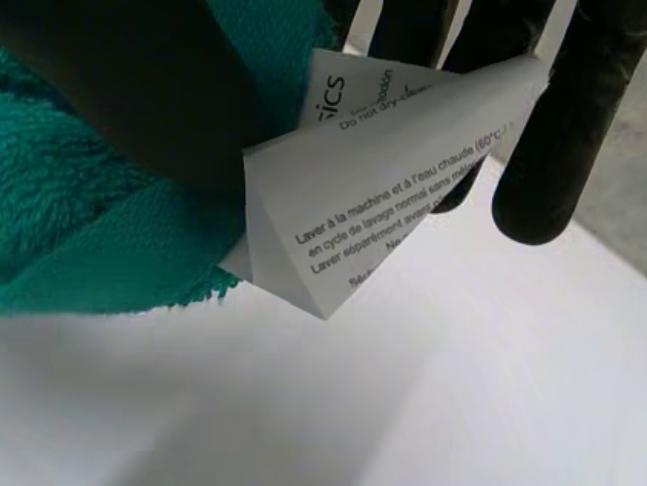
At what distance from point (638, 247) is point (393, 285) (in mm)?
356

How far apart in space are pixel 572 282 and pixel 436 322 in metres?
0.201

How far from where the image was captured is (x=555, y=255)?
1.829ft

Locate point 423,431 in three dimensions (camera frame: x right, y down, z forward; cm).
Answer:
(5.4, 10.2, 32.7)

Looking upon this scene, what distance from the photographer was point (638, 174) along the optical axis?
0.590 meters

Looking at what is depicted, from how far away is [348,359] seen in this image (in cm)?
33.8

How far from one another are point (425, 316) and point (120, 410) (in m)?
0.208

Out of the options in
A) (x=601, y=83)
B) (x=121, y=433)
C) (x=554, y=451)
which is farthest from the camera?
(x=554, y=451)

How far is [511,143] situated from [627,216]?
0.141 m

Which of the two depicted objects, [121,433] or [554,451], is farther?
[554,451]

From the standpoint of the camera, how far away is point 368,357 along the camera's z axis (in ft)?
1.136

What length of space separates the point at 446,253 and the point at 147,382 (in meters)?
0.266

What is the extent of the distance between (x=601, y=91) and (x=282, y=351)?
0.764 feet

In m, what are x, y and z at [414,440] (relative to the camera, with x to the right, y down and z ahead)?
(0.048, 0.104, 0.320)

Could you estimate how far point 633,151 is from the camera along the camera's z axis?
58.3cm

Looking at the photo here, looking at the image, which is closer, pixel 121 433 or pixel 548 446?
pixel 121 433

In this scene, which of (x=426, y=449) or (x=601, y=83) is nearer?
(x=601, y=83)

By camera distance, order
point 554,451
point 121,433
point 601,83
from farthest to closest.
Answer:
1. point 554,451
2. point 121,433
3. point 601,83

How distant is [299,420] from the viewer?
0.970ft

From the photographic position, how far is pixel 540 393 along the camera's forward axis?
399mm

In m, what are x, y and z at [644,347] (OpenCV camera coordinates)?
(0.279, 0.091, 0.515)

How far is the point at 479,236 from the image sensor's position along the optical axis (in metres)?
0.513

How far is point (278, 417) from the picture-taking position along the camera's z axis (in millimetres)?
291
